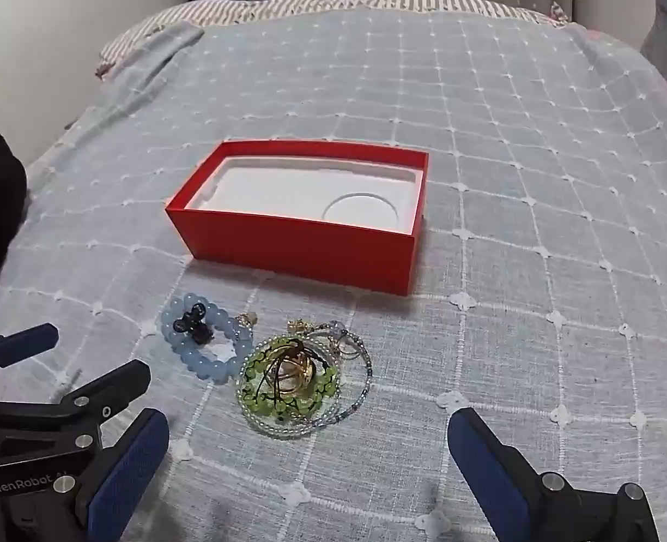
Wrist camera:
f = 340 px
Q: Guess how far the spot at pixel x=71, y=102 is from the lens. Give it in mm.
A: About 1008 mm from the camera.
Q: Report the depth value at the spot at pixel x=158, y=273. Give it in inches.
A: Close to 10.1 in.
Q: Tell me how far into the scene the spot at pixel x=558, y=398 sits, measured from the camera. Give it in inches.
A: 6.2 in or so.
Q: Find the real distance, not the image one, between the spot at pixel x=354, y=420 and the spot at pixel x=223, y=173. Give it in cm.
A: I get 22.7 cm.
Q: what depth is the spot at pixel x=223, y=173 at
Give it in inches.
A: About 10.9 in.
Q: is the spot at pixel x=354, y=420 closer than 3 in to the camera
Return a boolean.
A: False
